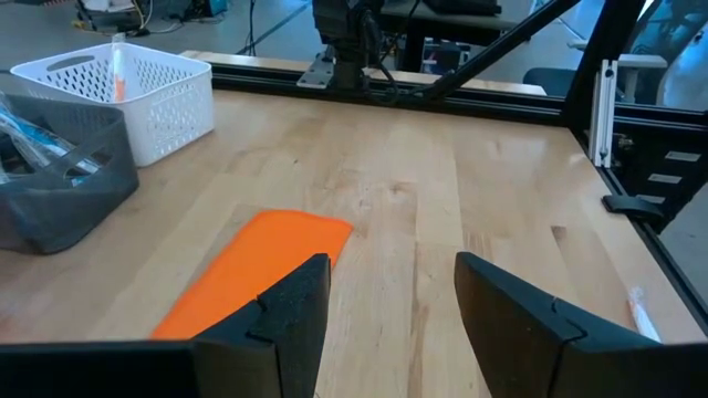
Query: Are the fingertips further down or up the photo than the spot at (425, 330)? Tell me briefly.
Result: In the photo, the fingertips appear further up.
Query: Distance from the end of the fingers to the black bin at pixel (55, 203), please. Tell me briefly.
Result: About 322 mm from the black bin at pixel (55, 203).
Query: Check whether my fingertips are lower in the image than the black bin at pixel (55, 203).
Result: Yes.
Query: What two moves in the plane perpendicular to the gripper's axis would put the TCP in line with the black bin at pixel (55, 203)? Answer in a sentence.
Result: Aligning the claw with the black bin at pixel (55, 203) in the tool frame takes 262 mm to the left and 47 mm down.
